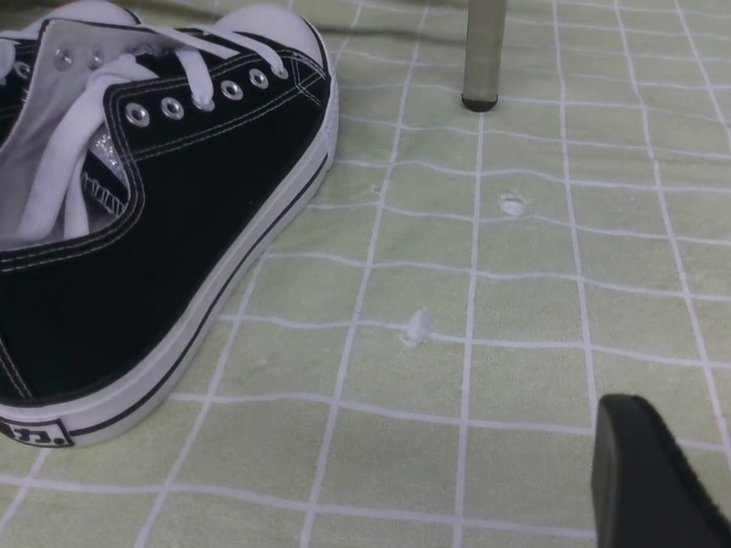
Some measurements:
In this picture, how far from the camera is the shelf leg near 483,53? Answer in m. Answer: Roughly 0.394 m from the viewpoint.
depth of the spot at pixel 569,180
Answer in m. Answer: The camera is 0.365 m from the spot at pixel 569,180.
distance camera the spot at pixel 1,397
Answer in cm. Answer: Its depth is about 22.8 cm.
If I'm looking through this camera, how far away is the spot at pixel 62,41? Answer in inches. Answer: It's roughly 10.6 in from the lens.
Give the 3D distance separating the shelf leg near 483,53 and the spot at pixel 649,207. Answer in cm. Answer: I'd say 13.0 cm.
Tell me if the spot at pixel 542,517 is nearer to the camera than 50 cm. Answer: yes
